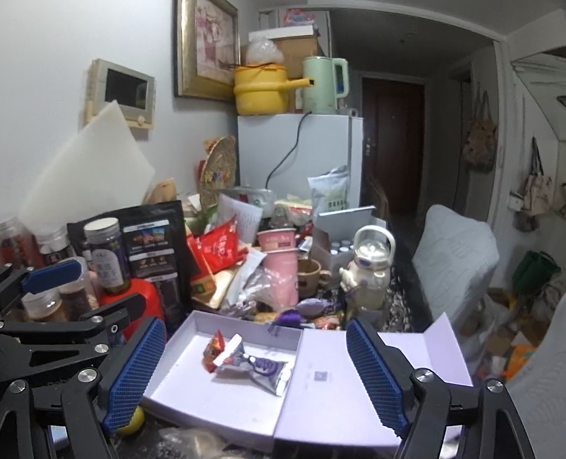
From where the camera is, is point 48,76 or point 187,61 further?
point 187,61

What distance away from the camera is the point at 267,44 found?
2.805ft

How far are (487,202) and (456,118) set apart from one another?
1.459 m

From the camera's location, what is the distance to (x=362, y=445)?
23.9cm

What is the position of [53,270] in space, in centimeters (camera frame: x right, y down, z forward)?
(-18.1, 3.1, 15.8)

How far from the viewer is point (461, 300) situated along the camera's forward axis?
496 millimetres

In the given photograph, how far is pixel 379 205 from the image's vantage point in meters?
1.059

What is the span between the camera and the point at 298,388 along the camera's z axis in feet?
1.107

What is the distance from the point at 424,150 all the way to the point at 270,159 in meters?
3.161

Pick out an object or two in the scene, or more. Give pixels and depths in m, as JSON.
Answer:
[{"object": "silver-purple packet", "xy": [256, 369], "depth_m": 0.397}, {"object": "red snack packet", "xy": [214, 351], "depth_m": 0.422}, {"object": "lavender box", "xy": [191, 340], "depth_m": 0.492}]

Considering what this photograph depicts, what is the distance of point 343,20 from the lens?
5.172 ft

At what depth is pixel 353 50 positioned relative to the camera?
239.1 cm

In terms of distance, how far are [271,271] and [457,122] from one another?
313.1cm

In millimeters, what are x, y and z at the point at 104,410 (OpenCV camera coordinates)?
(-51, 54, 54)

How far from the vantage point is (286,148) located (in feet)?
3.483

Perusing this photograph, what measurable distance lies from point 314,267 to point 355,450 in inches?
17.56

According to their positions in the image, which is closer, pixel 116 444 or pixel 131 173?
pixel 116 444

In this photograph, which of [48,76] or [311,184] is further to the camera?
[311,184]
